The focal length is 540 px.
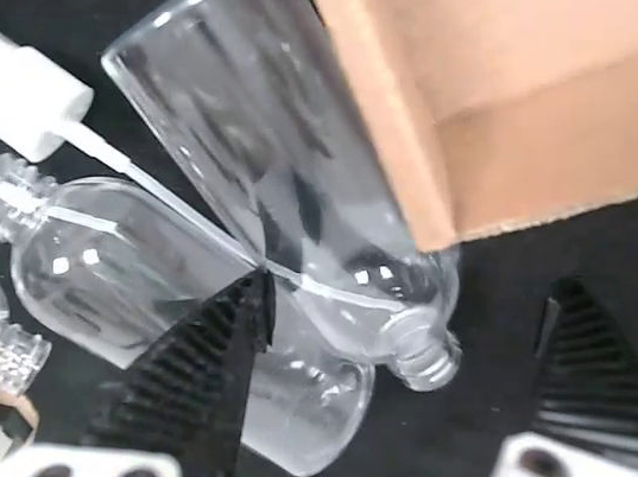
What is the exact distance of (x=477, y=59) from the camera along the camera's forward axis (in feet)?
0.394

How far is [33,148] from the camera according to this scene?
12.8 centimetres

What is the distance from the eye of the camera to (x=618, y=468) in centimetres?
7.5

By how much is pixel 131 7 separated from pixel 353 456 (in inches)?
6.27

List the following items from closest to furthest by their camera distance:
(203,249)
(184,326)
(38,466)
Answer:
(38,466), (184,326), (203,249)

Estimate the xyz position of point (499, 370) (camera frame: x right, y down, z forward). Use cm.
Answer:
(5.6, 4.1, 17.0)

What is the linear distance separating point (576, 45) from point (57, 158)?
5.21 inches

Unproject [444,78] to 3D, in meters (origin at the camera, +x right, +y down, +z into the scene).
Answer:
(0.029, -0.037, 0.123)

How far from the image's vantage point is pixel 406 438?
7.40 inches

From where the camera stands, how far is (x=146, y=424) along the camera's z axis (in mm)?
87

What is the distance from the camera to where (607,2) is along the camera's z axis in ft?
0.368

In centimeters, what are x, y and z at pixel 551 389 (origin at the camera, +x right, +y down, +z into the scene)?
(3.8, 2.5, 9.0)

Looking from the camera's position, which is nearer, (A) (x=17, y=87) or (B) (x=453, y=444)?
(A) (x=17, y=87)

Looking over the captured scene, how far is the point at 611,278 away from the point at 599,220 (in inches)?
0.75

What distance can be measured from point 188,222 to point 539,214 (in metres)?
0.092

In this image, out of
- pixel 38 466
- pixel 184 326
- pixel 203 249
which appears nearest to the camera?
pixel 38 466

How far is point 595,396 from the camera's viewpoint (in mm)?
88

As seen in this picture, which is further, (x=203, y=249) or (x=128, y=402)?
(x=203, y=249)

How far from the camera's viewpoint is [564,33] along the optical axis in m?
0.116

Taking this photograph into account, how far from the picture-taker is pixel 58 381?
0.189 meters

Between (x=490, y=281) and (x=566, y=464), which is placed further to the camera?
(x=490, y=281)

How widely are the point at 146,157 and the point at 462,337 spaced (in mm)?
106

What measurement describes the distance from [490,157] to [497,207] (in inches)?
0.67
